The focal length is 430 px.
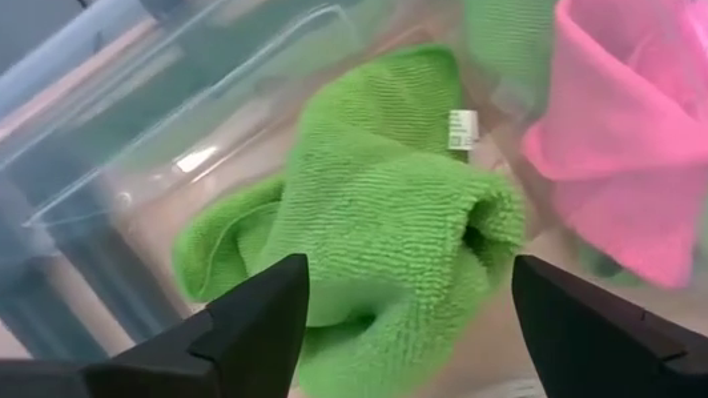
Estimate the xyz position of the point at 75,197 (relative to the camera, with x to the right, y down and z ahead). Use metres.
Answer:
(-0.152, -0.001, 0.242)

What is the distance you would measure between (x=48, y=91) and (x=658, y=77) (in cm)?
28.9

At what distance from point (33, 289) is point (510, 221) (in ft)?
0.83

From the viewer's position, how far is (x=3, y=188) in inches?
9.31

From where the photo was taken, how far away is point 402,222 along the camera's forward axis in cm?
14.3

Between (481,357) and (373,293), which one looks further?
(481,357)

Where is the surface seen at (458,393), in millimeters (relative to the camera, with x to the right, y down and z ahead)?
(65, 120, 261)

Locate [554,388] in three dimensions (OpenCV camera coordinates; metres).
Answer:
(0.041, 0.039, 0.085)

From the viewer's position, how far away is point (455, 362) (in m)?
0.26

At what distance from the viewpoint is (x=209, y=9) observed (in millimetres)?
222

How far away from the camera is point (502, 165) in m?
0.23

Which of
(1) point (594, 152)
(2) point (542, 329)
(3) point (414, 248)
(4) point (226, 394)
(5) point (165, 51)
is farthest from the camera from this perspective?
(5) point (165, 51)

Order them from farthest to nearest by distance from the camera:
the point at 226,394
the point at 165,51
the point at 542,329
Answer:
the point at 165,51 > the point at 542,329 > the point at 226,394

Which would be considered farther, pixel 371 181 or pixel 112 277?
pixel 112 277

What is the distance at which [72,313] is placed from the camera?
251 mm

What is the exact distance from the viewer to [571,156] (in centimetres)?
19.7

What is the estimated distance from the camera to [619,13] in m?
0.17

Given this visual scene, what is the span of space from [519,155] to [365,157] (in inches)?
4.39

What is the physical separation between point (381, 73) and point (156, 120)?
125 millimetres

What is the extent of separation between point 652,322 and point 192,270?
207 millimetres

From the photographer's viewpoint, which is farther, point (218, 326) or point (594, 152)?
point (594, 152)

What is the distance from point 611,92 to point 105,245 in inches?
10.49

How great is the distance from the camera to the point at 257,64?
228 millimetres
